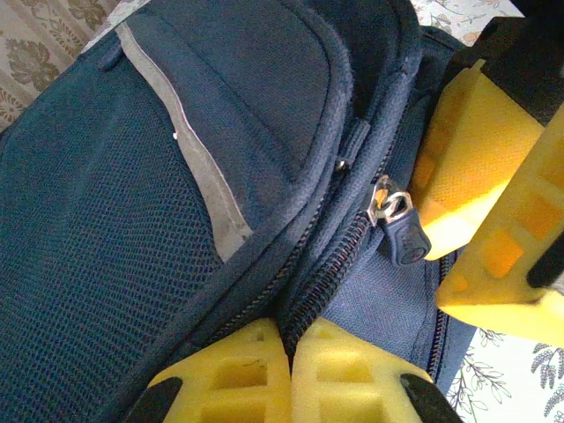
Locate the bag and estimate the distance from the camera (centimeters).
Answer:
(132, 220), 11.8 centimeters

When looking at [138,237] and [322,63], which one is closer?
[322,63]

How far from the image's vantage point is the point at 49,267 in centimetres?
12.6

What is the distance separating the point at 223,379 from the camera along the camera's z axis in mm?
70

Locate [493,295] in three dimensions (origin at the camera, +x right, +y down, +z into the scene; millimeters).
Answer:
(48, 19, 78)

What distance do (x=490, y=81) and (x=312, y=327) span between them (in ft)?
0.29

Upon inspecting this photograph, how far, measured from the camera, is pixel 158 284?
0.328 ft

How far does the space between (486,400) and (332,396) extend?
15.7cm

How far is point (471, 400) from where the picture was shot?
171 millimetres

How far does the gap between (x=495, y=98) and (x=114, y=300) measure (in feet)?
0.43

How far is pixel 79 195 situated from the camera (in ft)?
0.45

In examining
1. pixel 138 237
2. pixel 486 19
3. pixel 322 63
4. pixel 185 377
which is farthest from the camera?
pixel 486 19

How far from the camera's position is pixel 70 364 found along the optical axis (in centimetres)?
10.1

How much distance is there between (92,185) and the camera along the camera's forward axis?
13.7cm

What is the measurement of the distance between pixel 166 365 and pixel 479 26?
1.188 ft

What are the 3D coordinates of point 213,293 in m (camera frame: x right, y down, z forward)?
(-0.016, 0.019, 0.079)

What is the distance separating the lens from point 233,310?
80 mm

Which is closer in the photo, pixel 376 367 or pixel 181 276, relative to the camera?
pixel 376 367
